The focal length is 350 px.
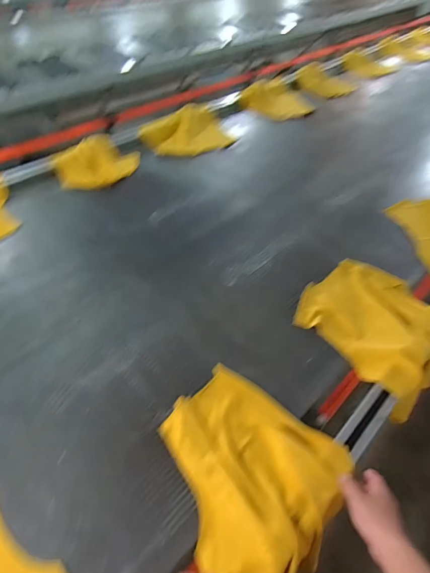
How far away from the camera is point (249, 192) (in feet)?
4.25

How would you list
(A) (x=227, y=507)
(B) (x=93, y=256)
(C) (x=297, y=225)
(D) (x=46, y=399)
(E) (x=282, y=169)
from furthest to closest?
1. (E) (x=282, y=169)
2. (C) (x=297, y=225)
3. (B) (x=93, y=256)
4. (D) (x=46, y=399)
5. (A) (x=227, y=507)

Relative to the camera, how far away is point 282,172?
1.41 meters

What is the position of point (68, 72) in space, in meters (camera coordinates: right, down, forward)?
(-0.950, -1.384, 2.253)

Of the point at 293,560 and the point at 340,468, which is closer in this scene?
the point at 293,560

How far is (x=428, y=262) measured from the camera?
1.13m

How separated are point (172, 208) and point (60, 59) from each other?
1.74 meters

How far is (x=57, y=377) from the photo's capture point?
2.519ft

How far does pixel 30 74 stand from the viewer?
212.2 cm

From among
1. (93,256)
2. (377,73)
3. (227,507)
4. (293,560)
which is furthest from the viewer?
(377,73)

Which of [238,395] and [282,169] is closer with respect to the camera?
[238,395]

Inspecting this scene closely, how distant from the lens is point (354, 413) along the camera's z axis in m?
0.72

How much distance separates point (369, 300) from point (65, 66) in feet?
7.69

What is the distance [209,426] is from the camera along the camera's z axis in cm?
71.3

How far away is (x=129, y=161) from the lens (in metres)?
1.33

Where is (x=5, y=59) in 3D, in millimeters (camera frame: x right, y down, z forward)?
(-1189, -1289, 1977)

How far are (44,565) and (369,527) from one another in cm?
51.5

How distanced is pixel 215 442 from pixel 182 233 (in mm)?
654

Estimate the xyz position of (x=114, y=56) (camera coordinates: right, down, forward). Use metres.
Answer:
(-0.665, -1.514, 2.292)

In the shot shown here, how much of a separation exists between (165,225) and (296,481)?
807mm

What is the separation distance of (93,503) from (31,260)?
0.67 metres

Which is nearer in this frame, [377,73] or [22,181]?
[22,181]

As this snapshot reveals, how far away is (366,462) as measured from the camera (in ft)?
5.06
